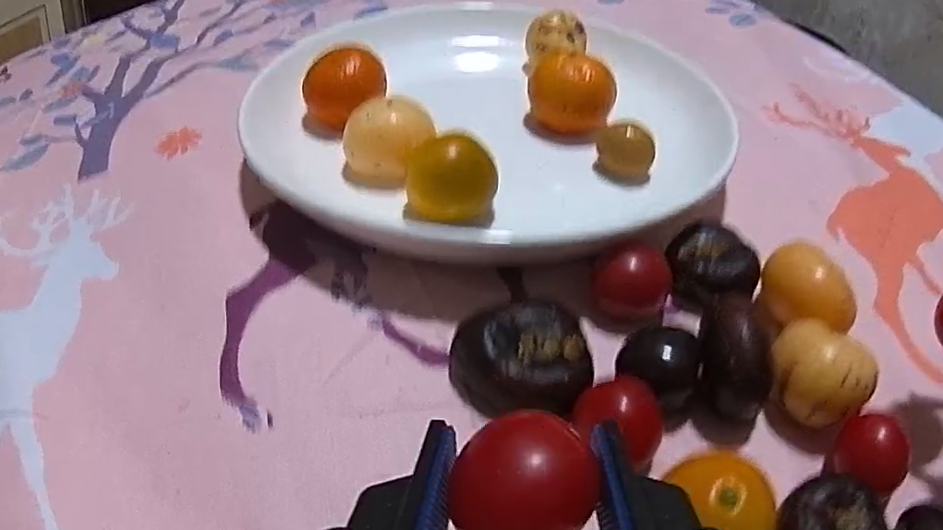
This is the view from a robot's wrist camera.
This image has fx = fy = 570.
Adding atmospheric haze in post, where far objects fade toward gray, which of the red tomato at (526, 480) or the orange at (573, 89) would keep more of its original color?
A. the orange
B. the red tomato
B
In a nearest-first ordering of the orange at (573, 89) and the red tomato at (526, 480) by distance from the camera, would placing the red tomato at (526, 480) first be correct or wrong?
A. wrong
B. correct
B
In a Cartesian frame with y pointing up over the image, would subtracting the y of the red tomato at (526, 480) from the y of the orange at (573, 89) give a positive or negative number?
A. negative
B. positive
B
